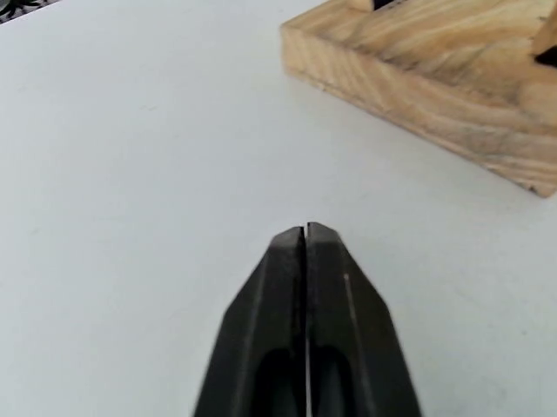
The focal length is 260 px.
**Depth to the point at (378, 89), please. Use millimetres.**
135 millimetres

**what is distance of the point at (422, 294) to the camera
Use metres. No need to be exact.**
0.09 metres

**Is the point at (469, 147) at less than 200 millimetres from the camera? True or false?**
true

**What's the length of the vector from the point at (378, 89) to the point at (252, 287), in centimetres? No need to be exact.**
12 centimetres

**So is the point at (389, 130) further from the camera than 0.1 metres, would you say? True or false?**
true

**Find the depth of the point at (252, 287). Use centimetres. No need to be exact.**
6 centimetres

